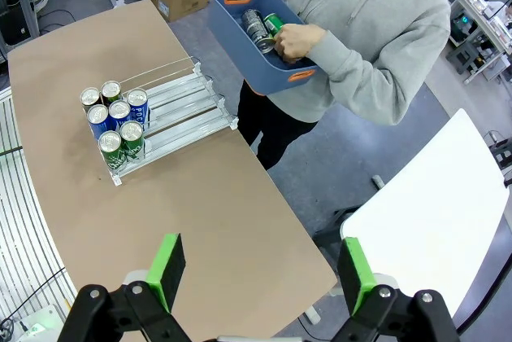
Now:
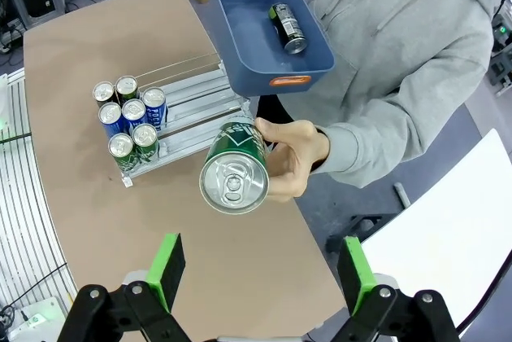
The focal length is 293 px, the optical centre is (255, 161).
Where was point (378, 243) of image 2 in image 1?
[361, 220]
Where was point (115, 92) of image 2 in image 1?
[101, 96]
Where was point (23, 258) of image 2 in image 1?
[18, 270]
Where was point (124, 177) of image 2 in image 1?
[113, 175]
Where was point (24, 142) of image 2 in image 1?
[13, 157]
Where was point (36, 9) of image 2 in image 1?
[12, 37]
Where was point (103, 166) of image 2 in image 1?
[92, 168]
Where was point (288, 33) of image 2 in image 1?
[254, 29]
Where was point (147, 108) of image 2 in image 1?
[131, 107]
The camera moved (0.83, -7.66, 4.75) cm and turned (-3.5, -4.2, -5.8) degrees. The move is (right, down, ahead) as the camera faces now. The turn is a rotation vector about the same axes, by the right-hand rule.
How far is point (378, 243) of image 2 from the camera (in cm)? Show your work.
Same point in image 1: (361, 220)
Lens distortion: too large to triangulate
Depth by eye ≈ 78.5 cm
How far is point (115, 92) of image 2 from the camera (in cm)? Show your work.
Same point in image 1: (101, 96)
Lens distortion: too large to triangulate
Depth by eye ≈ 61.7 cm
